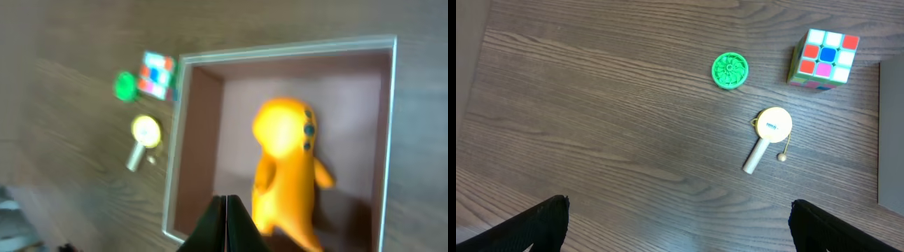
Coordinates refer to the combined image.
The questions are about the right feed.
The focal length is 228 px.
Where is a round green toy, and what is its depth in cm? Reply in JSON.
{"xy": [729, 71], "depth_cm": 32.2}
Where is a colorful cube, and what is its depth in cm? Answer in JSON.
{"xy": [824, 58], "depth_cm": 26.7}
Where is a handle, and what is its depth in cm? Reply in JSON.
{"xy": [757, 155], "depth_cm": 32.0}
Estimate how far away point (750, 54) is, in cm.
34.0
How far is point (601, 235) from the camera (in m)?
0.383
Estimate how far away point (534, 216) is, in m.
0.074
